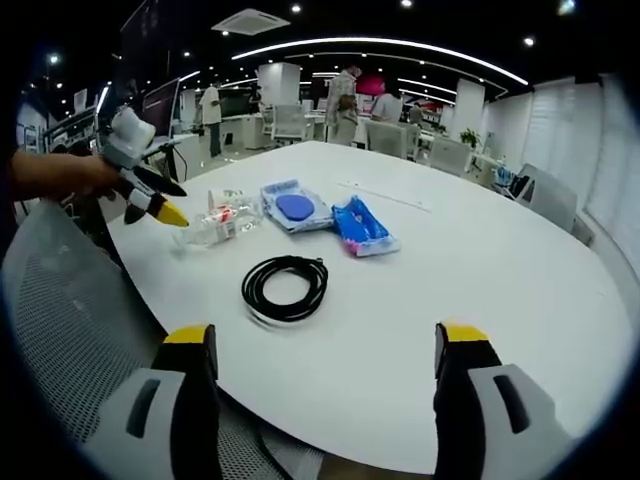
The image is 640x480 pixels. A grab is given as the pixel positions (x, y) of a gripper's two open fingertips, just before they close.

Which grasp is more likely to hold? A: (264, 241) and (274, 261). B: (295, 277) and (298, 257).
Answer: B

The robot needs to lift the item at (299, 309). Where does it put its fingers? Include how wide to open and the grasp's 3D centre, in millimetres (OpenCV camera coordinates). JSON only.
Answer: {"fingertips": [[269, 256], [283, 281]], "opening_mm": 59, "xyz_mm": [-73, 48, 311]}

